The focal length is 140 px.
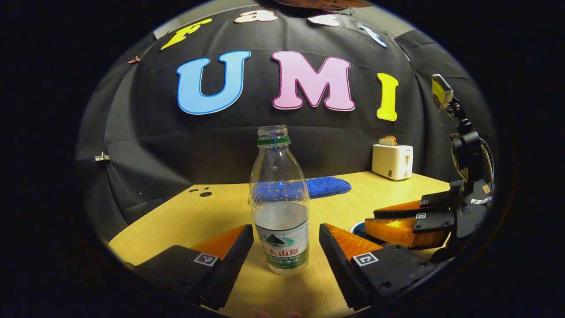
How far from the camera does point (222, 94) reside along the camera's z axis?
0.42 m

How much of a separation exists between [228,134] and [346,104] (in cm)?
48.6

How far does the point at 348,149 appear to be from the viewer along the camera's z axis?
59.3 centimetres

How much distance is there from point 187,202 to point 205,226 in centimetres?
19.0

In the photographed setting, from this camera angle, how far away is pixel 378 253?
0.06m

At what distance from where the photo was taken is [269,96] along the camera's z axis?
0.46 m

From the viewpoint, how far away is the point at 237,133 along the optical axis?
489mm

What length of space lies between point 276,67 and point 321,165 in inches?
19.32

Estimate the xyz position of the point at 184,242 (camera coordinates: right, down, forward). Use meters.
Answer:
(-0.211, 0.191, 0.191)

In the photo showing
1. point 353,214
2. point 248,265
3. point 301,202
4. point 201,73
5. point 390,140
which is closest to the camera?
point 301,202

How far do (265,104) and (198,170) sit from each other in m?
0.41

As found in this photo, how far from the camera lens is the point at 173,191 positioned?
520mm

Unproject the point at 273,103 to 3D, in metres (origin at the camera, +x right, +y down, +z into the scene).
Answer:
(-0.046, -0.233, 0.467)

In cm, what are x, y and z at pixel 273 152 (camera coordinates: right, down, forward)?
(-1.1, -0.9, 12.0)

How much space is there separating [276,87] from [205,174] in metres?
0.49

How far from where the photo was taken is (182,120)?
1.400ft

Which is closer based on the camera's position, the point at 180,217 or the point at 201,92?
the point at 180,217

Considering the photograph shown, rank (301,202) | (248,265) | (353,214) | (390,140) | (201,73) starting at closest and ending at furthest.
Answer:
(301,202) < (248,265) < (353,214) < (201,73) < (390,140)

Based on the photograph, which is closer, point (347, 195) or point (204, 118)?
point (347, 195)

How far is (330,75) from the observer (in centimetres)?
46.3

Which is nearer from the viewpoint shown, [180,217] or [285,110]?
[180,217]

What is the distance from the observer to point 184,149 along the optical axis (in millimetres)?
471

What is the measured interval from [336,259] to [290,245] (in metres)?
0.06
